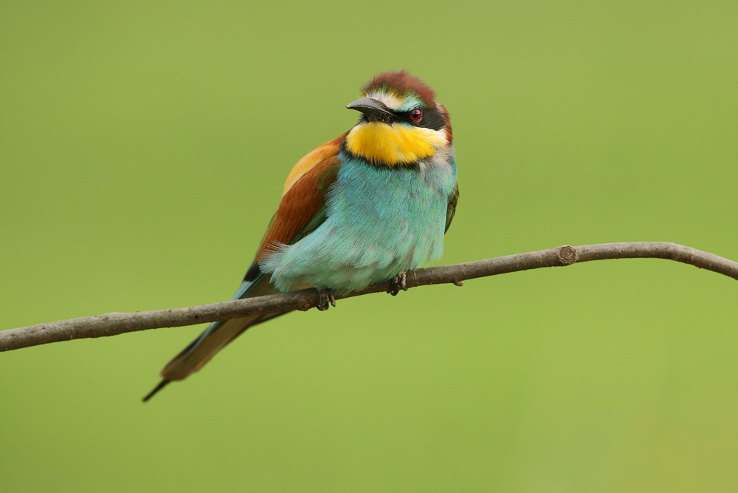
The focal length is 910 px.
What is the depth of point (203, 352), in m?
0.484
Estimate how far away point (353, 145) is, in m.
0.458
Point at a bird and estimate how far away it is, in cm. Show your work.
Position in the image: (351, 210)
Opposite edges: (145, 400), (446, 112)
Span in pixels = sqrt((446 - 145)**2 + (400 - 112)**2) = 417 px
Actual span ~ 21.0 cm
Distance from the camera = focal length * actual span / span in pixels = 910 * 21.0 / 417 = 45.8 cm
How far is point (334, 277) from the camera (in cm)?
45.8
